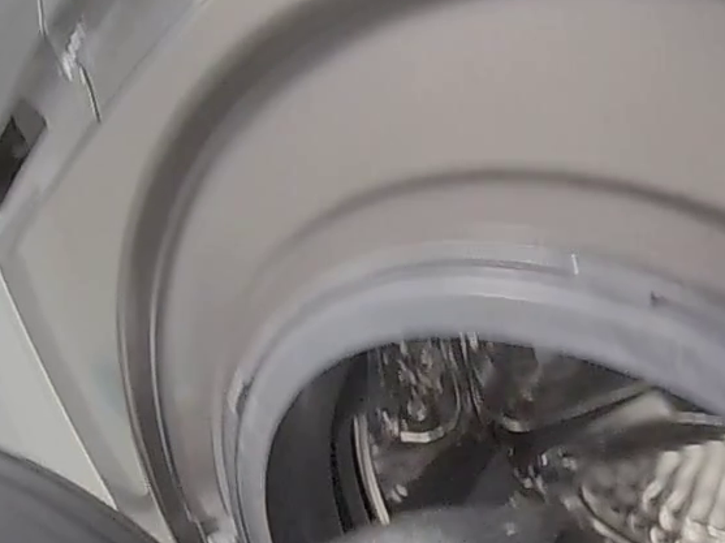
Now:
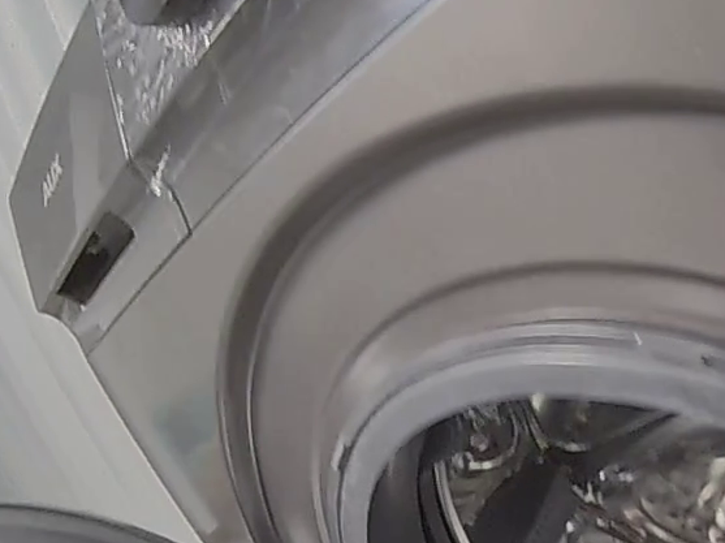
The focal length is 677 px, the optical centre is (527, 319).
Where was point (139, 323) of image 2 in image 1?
[49, 227]
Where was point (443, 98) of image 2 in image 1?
out of view
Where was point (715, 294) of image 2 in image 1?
[678, 221]
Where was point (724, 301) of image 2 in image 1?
[688, 230]
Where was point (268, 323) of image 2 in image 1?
[173, 233]
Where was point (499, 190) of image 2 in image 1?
[428, 74]
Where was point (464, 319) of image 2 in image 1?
[378, 235]
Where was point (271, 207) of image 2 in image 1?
[179, 90]
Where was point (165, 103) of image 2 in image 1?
out of view
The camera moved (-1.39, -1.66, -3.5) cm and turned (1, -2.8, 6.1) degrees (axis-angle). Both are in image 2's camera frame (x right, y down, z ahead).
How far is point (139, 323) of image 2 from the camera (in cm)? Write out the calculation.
Match in image 1: (49, 227)
Lens distortion: too large to triangulate
Depth ~ 32.4 cm
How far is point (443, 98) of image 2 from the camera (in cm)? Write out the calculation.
Match in image 1: out of view, so can't triangulate
Depth ~ 17.9 cm
